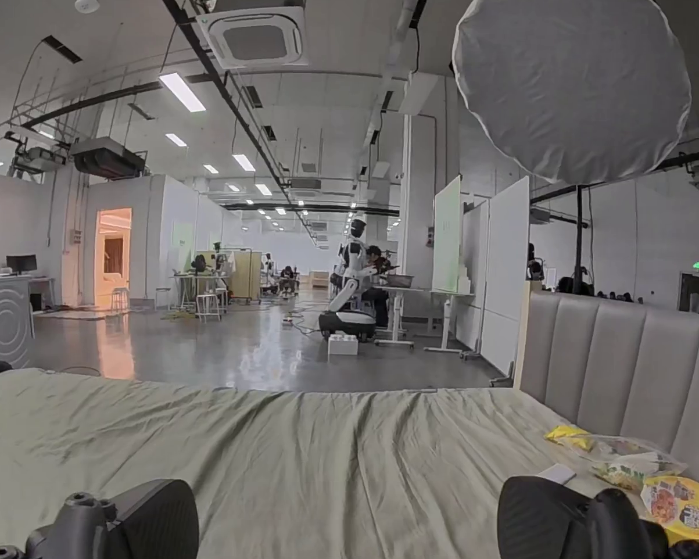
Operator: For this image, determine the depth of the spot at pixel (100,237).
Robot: 5.92 m.
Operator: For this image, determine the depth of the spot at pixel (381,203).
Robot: 7.18 m.
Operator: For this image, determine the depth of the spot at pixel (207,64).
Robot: 3.49 m.
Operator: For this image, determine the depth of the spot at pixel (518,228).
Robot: 2.56 m.
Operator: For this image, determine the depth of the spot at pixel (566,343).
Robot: 0.79 m.
